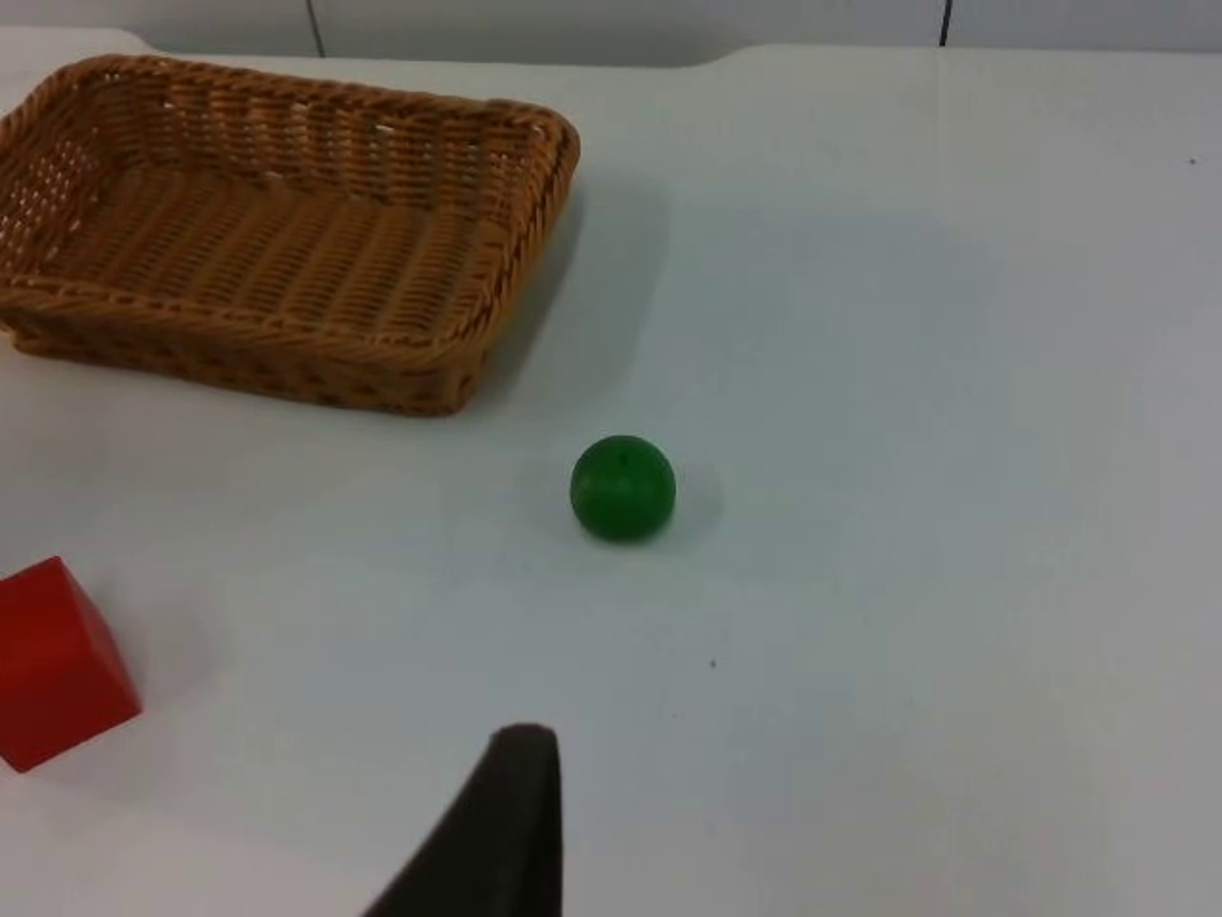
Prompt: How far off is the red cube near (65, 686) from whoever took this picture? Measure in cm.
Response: Looks like 40.3 cm.

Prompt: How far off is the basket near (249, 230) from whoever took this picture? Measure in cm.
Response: Looks like 61.3 cm.

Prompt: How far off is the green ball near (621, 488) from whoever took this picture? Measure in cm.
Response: Looks like 45.5 cm.

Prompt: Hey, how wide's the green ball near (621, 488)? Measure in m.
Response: 0.041 m or so.

